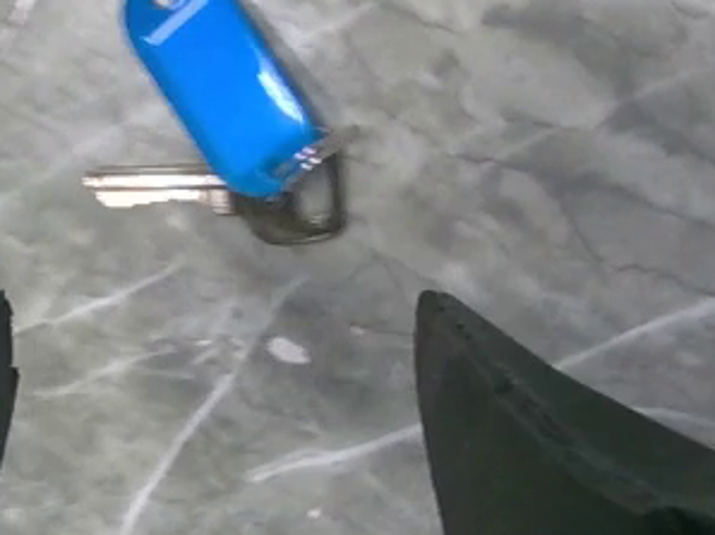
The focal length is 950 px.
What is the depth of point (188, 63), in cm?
17.3
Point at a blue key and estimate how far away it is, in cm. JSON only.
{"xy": [202, 46], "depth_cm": 17.2}
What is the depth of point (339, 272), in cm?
18.5
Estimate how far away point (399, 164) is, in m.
0.175
